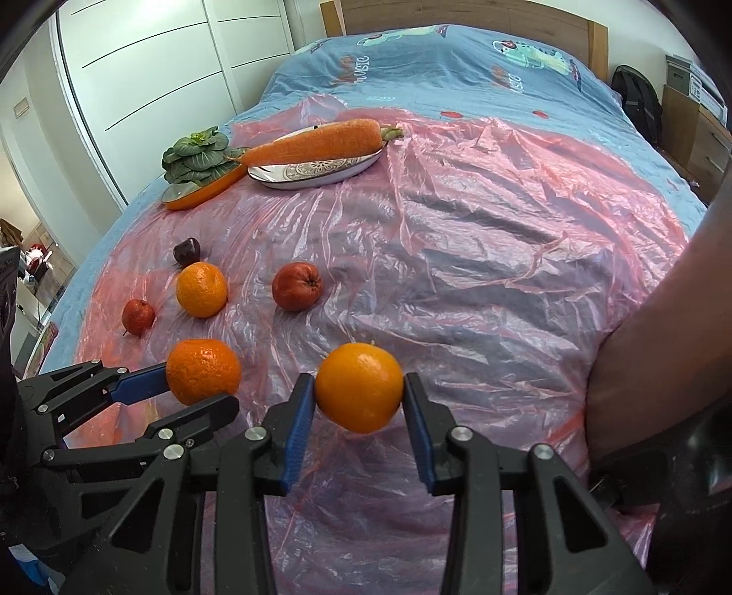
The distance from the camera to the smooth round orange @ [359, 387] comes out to 4 in.
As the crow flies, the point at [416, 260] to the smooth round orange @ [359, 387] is 4 in.
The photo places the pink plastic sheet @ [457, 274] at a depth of 7 in.
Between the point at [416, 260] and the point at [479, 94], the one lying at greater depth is the point at [479, 94].
